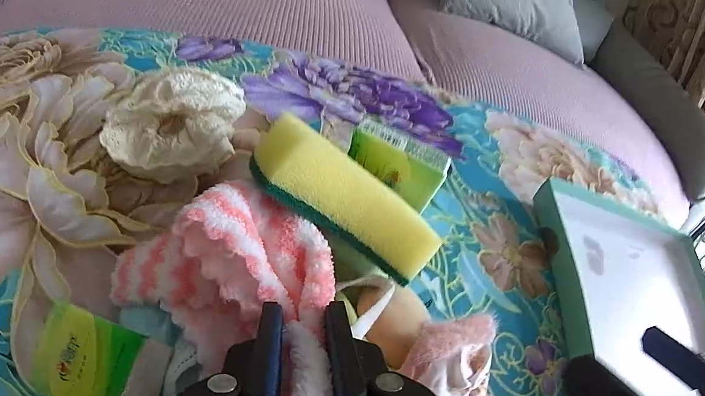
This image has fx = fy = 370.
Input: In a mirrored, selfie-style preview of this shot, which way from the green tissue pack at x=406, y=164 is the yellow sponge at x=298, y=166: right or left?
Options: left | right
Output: right
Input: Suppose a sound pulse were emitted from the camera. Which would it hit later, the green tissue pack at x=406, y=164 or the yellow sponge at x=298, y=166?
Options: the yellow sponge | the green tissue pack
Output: the green tissue pack
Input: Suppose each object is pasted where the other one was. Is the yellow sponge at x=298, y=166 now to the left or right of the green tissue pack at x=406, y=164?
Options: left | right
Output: right
